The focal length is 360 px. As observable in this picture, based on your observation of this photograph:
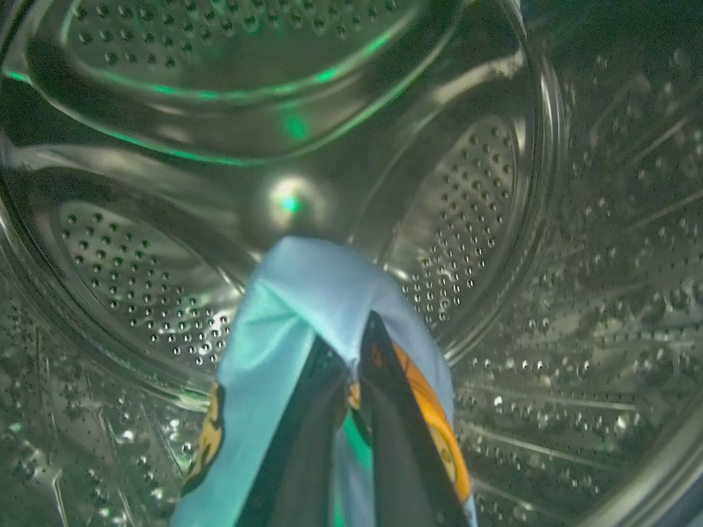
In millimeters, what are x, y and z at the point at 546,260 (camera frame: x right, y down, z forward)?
(189, -3, 347)

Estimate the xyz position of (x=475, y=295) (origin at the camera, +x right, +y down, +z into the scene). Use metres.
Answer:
(0.132, 0.034, 0.385)

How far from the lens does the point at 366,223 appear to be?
0.340m

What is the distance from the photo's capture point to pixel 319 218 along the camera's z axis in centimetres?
33.2

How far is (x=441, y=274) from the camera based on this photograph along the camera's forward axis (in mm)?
379

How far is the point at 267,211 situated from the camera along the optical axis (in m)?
0.325

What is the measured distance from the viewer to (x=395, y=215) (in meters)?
0.344

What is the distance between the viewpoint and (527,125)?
0.317 metres

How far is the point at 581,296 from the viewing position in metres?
0.312

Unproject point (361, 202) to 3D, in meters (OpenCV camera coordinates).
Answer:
(0.008, -0.057, 0.332)

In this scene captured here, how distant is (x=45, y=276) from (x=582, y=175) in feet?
1.546

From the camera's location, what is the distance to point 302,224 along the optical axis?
0.331m

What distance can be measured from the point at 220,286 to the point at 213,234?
5.2cm

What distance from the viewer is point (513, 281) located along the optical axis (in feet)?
1.222
